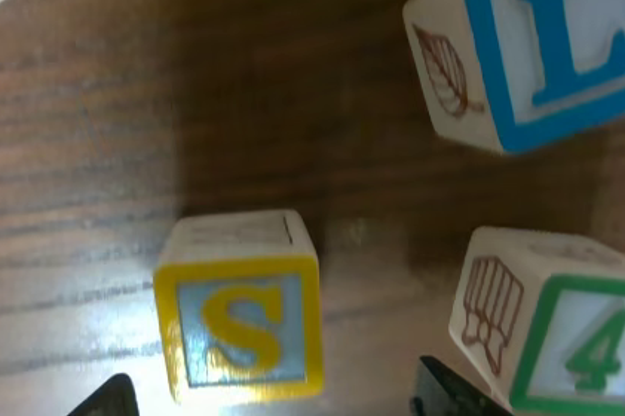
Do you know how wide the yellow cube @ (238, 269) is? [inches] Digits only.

1.1

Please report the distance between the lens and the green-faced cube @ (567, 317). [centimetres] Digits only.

9.1

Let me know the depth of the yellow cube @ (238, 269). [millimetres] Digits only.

86

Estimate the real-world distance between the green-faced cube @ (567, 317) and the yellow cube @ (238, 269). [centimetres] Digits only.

6.3

